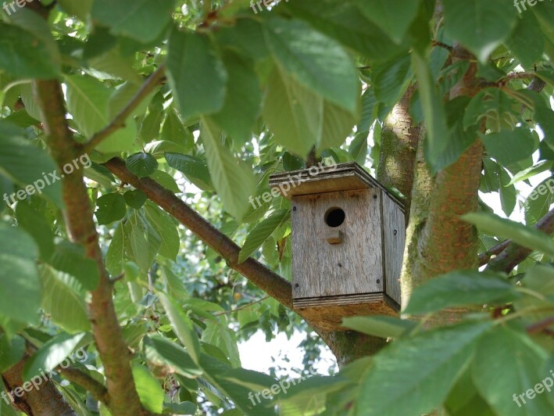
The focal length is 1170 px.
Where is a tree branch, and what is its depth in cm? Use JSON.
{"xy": [207, 233], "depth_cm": 200.0}
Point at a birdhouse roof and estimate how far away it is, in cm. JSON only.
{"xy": [327, 181], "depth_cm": 201.5}
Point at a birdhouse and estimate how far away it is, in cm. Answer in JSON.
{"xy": [343, 242], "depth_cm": 205.6}
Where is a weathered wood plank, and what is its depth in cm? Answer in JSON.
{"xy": [342, 256], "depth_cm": 204.4}
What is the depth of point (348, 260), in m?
2.036
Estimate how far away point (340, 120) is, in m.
1.226
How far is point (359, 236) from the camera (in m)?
2.047
